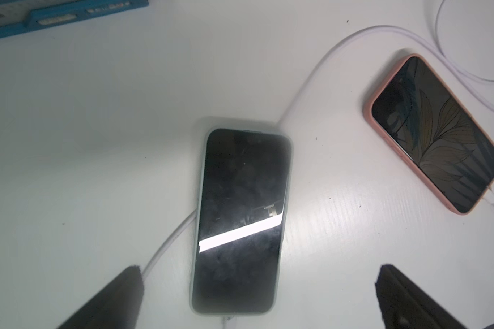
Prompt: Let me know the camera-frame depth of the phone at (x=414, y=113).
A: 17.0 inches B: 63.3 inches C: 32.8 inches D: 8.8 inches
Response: D

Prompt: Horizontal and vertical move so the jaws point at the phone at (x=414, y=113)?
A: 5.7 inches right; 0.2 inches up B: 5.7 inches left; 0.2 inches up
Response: A

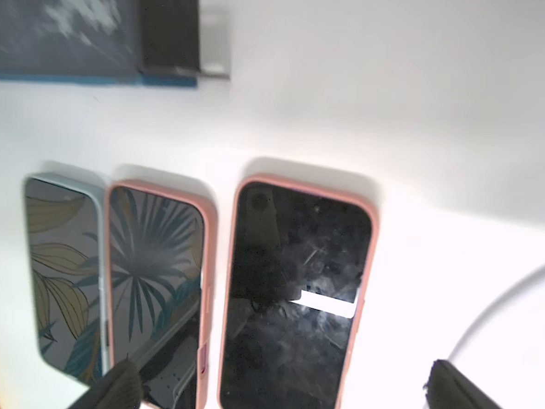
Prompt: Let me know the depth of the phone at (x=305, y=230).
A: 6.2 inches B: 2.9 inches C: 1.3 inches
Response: A

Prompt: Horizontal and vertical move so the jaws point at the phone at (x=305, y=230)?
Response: 0.4 inches right; 0.2 inches up.

